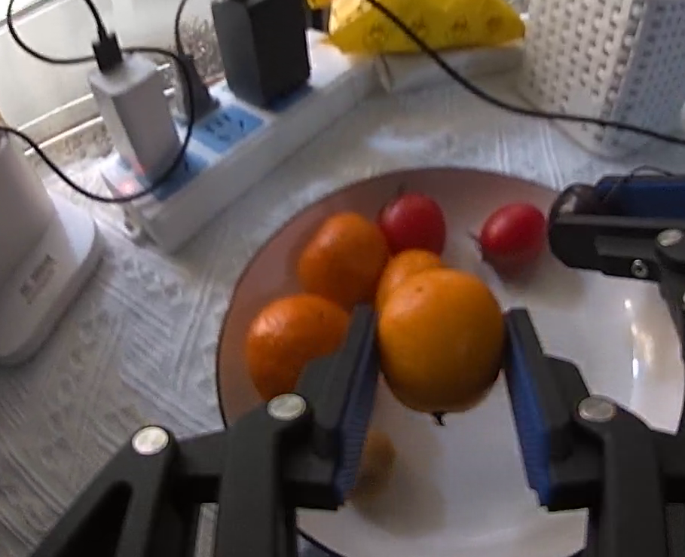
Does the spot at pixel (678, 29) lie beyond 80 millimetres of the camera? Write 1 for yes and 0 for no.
1
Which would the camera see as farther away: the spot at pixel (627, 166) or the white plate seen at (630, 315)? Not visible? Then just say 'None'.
The spot at pixel (627, 166) lies farther out.
